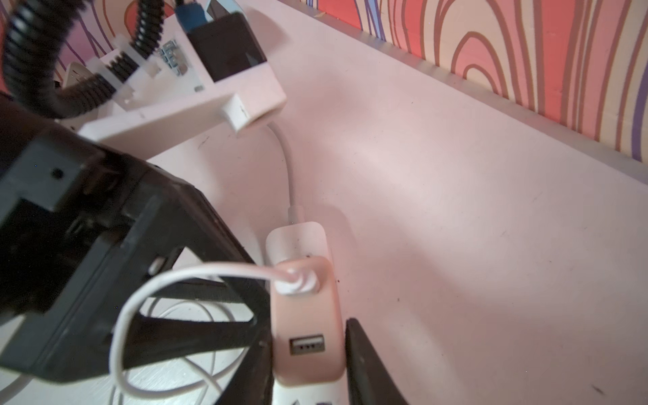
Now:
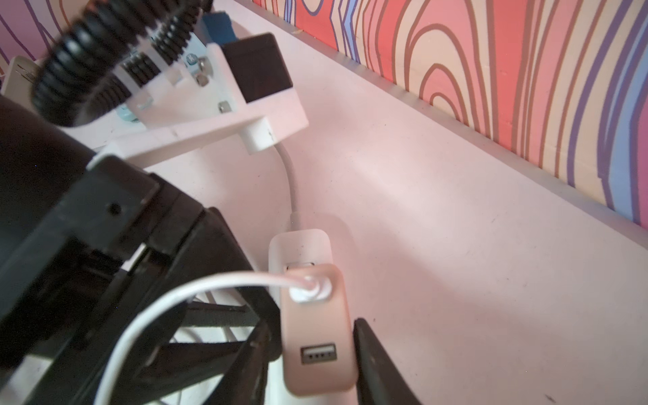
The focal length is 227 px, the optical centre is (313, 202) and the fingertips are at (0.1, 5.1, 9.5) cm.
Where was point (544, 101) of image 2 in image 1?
[604, 61]
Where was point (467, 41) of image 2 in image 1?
[507, 1]
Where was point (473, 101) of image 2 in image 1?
[514, 70]
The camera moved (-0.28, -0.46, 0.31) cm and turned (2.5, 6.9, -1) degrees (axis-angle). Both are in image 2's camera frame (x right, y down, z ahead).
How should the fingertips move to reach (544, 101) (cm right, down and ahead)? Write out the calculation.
Match in image 1: (604, 61)
Lens distortion: small
Without the rotation = (604, 61) rotated by (-2.5, -6.9, 1) degrees = (538, 95)
Disparity in x = 538 - 544 = -6 px, too small to triangulate
Depth ≈ 18.6 cm
Right of the camera ≈ 19.1 cm
Down from the camera ≈ -7.7 cm
From the fingertips = (right, down, depth) - fingertips = (19.1, -7.7, 18.6) - (0.1, 5.1, 9.5) = (19.0, -12.8, 9.1) cm
Would closing now pinch that exact spot? no
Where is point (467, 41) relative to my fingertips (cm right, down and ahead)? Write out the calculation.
Match in image 1: (507, 1)
Lens distortion: small
Without the rotation = (507, 1) rotated by (-2.5, -6.9, 1) degrees = (461, 37)
Disparity in x = 461 - 467 = -6 px, too small to triangulate
Depth ≈ 20.4 cm
Right of the camera ≈ 14.0 cm
Down from the camera ≈ -13.6 cm
From the fingertips = (right, down, depth) - fingertips = (14.0, -13.6, 20.4) - (0.1, 5.1, 9.5) = (13.9, -18.7, 10.9) cm
Would closing now pinch that exact spot? no
